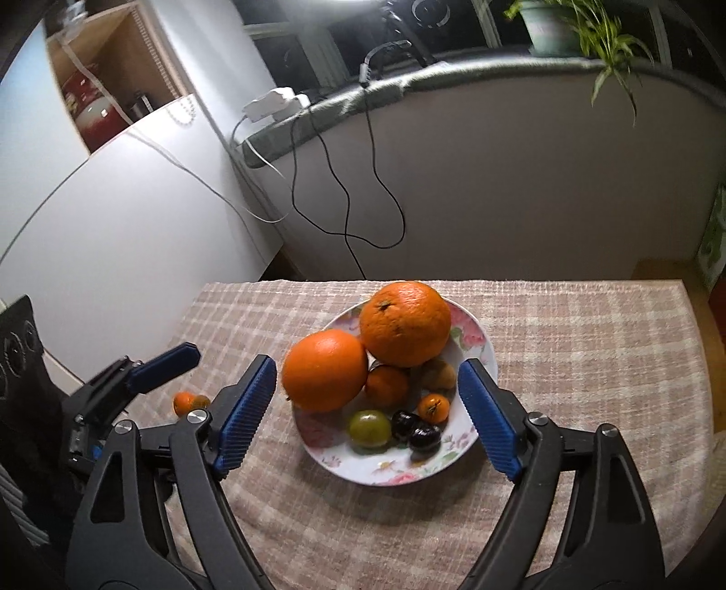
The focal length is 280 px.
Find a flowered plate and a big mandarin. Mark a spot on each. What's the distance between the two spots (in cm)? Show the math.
Flowered plate: at (323, 435), depth ≈ 20.4 cm
Big mandarin: at (326, 367), depth ≈ 19.4 cm
Offset in the image plane ≈ 6.4 cm
Depth offset = 20.4 − 19.4 = 1.0 cm
Straight-line distance = √(offset in the image plane² + depth offset²) = √(6.4² + 1.0²) = 6.5 cm
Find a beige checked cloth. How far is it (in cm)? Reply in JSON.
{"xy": [588, 355], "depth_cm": 17.9}
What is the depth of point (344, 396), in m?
0.198
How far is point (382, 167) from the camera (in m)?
0.503
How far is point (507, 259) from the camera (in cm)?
57.2
